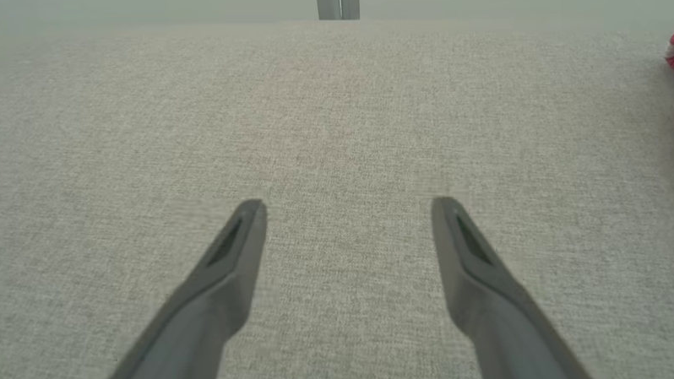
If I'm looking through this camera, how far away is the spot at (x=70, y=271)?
around 19.2 centimetres
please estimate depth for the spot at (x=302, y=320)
around 16.7 centimetres
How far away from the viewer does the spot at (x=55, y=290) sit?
around 18.6 centimetres
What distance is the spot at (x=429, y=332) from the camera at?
around 16.0 centimetres
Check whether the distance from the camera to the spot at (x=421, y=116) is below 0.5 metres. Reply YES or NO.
YES
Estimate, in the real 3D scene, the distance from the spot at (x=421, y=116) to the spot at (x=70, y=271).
around 20.2 centimetres
